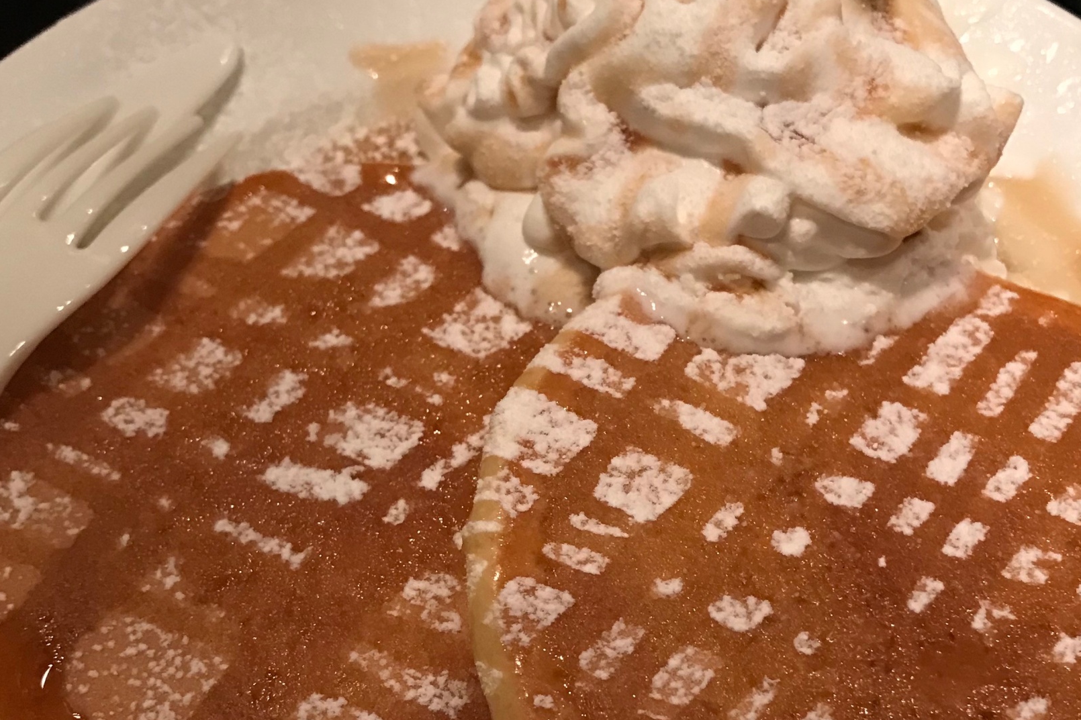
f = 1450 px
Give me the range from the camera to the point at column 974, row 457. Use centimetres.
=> I'd say 19.8 centimetres.
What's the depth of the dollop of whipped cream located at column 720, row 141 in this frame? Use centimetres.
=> The depth is 20.1 centimetres.
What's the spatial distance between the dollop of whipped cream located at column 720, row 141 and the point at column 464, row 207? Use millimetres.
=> I'd say 44 millimetres.
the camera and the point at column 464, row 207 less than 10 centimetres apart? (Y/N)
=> N
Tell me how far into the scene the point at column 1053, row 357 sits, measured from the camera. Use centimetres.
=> The depth is 20.8 centimetres.
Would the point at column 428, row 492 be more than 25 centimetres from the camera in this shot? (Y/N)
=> N
